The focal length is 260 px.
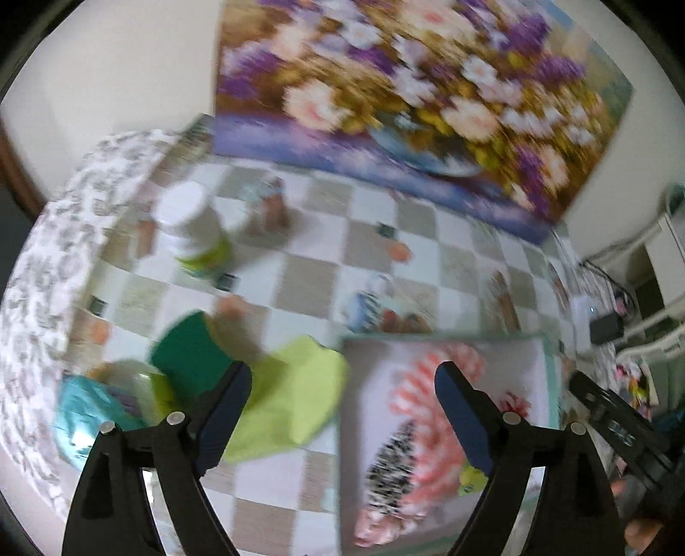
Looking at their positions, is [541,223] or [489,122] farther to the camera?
[541,223]

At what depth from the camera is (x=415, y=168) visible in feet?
1.08

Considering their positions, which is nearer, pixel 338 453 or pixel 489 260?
pixel 338 453

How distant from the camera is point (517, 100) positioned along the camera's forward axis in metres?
0.21

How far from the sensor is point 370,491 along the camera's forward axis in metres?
0.20

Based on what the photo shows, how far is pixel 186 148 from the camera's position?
1.044 feet

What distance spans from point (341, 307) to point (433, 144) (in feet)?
0.81

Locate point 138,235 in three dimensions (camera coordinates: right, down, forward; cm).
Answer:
(-26.0, -7.6, 25.8)

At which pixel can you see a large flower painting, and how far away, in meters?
[406, 99], 0.251 meters

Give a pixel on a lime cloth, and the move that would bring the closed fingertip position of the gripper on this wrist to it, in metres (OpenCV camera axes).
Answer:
[296,402], offset (-0.041, 0.064, 0.092)

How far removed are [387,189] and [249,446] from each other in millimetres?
362

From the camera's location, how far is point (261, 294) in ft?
0.87

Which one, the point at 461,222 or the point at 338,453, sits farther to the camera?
the point at 461,222

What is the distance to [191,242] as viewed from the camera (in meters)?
0.19

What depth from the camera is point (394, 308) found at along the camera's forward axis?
28.4cm

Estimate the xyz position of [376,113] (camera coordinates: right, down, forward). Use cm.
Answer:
(4.4, -22.8, 27.3)

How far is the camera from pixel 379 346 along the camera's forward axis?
10.24 inches

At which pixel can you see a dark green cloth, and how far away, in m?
(189, 358), 0.196 m

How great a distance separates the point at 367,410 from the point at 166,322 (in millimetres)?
226

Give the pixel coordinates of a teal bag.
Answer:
[82,406]

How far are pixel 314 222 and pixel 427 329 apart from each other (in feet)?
0.60

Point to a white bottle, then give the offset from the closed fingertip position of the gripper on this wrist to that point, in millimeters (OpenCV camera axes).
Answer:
(192,230), offset (-121, -86, 55)
